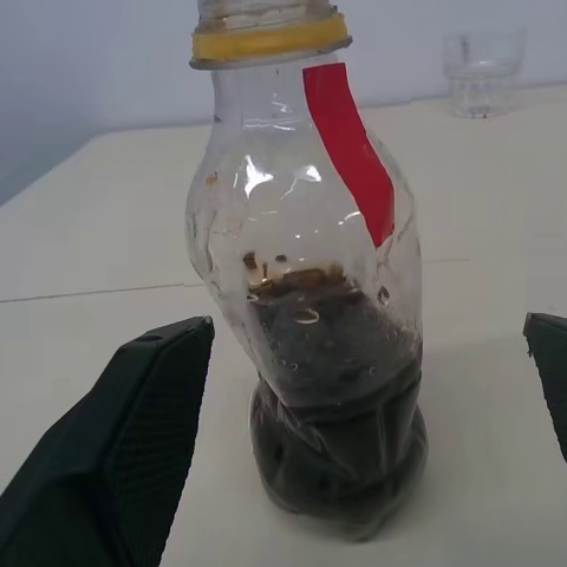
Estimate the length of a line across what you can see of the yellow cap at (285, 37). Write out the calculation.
Real span ≈ 3.0 cm
Endpoints: (193, 50), (346, 29)
Span in the image = sqrt((346 - 193)^2 + (50 - 29)^2) = 154 px
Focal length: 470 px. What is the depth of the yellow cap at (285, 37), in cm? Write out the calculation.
Distance = focal length * real span / span in the image = 470 * 3.0 / 154 = 9.2 cm
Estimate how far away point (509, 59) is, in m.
0.492
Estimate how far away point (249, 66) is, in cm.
8.6
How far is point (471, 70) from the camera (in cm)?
49.0
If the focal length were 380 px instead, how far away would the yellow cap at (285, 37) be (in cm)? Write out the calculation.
Distance = focal length * real span / span in the image = 380 * 3.0 / 154 = 7.4 cm
